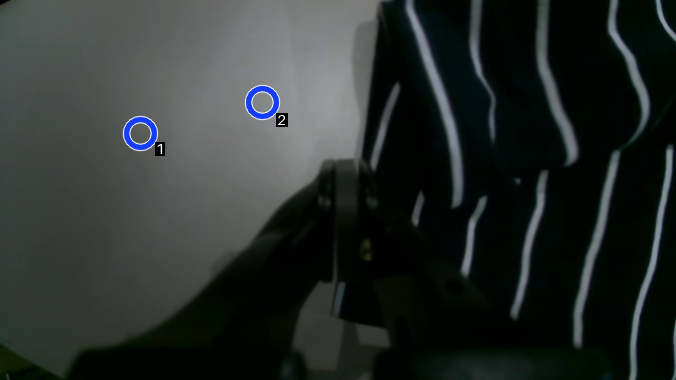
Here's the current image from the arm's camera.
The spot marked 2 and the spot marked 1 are 8.3cm apart.
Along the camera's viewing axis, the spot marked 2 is 15.6cm out.
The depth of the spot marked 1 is 17.5cm.
